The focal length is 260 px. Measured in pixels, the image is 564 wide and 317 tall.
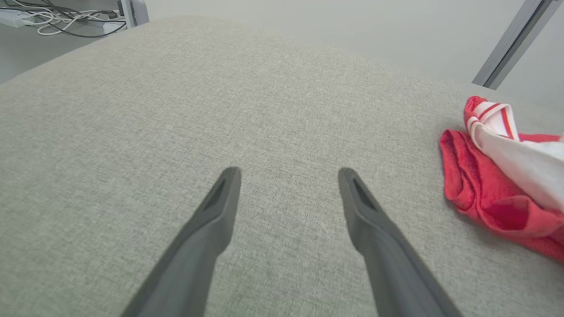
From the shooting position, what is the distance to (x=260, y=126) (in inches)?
8.34

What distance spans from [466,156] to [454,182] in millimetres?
22

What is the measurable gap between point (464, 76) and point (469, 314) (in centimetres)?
65.9

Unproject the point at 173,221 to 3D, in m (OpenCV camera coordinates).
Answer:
(-0.062, 0.036, 0.151)

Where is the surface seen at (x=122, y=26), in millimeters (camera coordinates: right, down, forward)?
(-752, -626, 1231)

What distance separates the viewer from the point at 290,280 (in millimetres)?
133

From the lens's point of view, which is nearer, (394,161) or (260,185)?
(260,185)

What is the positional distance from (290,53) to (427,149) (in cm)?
20.8

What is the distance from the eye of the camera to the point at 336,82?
0.919 feet

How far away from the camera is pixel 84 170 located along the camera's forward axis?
0.565ft

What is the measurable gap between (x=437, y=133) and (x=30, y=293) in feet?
0.98

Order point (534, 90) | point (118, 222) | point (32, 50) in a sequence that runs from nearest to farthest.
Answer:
1. point (118, 222)
2. point (534, 90)
3. point (32, 50)

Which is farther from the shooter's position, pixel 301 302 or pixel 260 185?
pixel 260 185

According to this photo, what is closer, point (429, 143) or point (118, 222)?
point (118, 222)

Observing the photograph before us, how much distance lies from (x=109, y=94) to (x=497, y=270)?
31.9cm

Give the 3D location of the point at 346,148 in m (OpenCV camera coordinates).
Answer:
(0.051, -0.008, 0.202)

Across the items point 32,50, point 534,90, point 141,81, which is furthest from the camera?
point 32,50

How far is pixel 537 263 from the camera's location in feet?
0.48

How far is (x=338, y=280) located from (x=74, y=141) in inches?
7.94

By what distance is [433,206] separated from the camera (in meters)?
0.17

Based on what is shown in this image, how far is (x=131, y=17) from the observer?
3.107 feet

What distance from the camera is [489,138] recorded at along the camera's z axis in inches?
6.70

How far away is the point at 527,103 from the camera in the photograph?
0.32 m
